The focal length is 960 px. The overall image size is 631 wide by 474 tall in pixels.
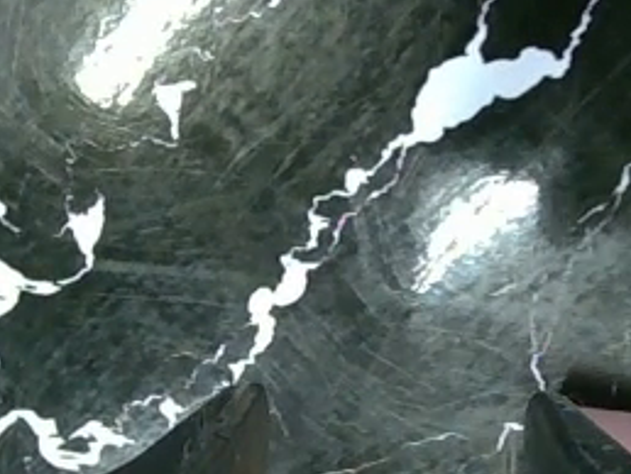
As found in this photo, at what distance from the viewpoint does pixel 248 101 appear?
17.2cm

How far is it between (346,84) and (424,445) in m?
0.081

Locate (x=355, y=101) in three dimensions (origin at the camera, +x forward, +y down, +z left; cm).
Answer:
(16.7, -2.3, -0.7)

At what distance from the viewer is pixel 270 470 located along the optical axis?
0.699 feet

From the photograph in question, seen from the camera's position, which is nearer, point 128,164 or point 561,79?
point 561,79

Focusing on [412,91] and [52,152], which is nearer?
[412,91]

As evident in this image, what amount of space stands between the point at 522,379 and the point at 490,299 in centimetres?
2.0

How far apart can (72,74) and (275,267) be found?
0.051 metres

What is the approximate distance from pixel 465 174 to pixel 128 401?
9.3 centimetres

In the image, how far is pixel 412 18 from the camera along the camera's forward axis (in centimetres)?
15.8

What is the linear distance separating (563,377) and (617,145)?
0.050m

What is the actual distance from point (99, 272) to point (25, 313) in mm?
22

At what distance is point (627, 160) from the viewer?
0.161 metres

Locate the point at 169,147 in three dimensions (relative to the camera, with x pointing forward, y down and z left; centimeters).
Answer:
(17.9, -1.6, 2.6)

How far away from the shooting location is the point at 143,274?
19.4 cm

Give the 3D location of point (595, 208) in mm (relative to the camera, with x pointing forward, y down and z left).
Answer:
(167, -5, -50)

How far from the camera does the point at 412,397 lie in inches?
7.68

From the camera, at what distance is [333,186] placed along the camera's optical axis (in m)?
0.176

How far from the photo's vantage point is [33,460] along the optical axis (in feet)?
0.745

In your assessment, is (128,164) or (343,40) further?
(128,164)

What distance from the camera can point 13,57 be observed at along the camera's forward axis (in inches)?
6.99
